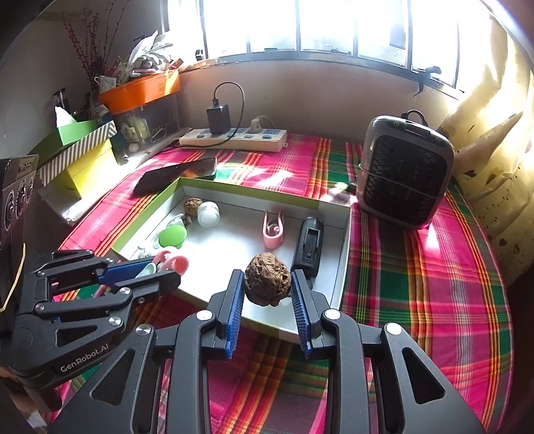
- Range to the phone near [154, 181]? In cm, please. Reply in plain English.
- The phone near [154, 181] has a depth from the camera of 32.9 centimetres.
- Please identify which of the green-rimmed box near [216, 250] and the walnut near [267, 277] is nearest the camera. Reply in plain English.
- When the green-rimmed box near [216, 250] and the walnut near [267, 277] are compared by distance to the camera, the closer is the walnut.
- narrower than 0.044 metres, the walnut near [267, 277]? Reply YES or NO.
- YES
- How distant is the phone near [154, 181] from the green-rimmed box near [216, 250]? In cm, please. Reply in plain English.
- The actual distance between the green-rimmed box near [216, 250] and the phone near [154, 181] is close to 20.9 centimetres.
